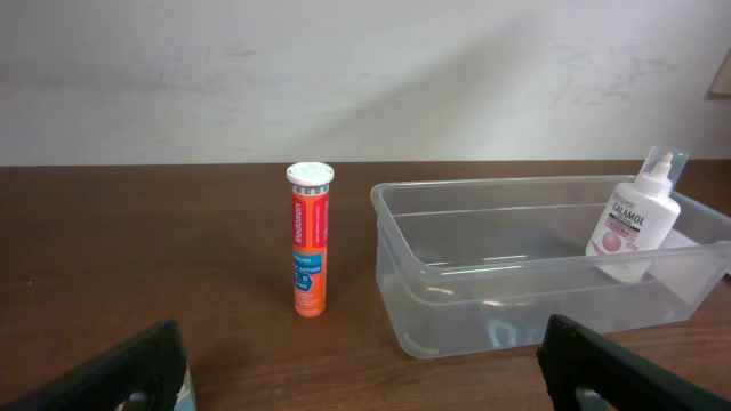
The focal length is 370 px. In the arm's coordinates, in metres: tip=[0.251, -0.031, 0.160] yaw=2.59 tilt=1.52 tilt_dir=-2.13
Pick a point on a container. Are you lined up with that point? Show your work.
Container: pixel (486, 268)
Spot straight below the gripper: below the image
Gap right in the image ≈ 0.088 m
Gap up in the image ≈ 0.134 m
Image right, in the arm's axes = (cos(yaw), sin(yaw)) = (cos(2.59), sin(2.59)) = (-0.852, 0.524)
Image up, in the arm's axes = (-sin(yaw), cos(yaw)) = (-0.524, -0.852)
Move = gap right × image right + gap up × image up = 0.088 × (-0.852, 0.524) + 0.134 × (-0.524, -0.852) = (-0.145, -0.068) m
New position = tip + move = (0.251, -0.031) + (-0.145, -0.068) = (0.106, -0.099) m
Distance to move = √((-0.145)² + (-0.068)²) = 0.160 m
Lined up (within 0.02 m)? 0.160 ≥ 0.02, so no
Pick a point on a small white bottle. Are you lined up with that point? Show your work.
Small white bottle: pixel (641, 212)
Spot straight below the gripper: below the image
Gap right in the image ≈ 0.281 m
Gap up in the image ≈ 0.251 m
Image right, in the arm's axes = (cos(yaw), sin(yaw)) = (cos(2.59), sin(2.59)) = (-0.852, 0.524)
Image up, in the arm's axes = (-sin(yaw), cos(yaw)) = (-0.524, -0.852)
Move = gap right × image right + gap up × image up = 0.281 × (-0.852, 0.524) + 0.251 × (-0.524, -0.852) = (-0.371, -0.067) m
New position = tip + move = (0.251, -0.031) + (-0.371, -0.067) = (-0.120, -0.098) m
Distance to move = √((-0.371)² + (-0.067)²) = 0.377 m
Lined up (within 0.02 m)? 0.377 ≥ 0.02, so no
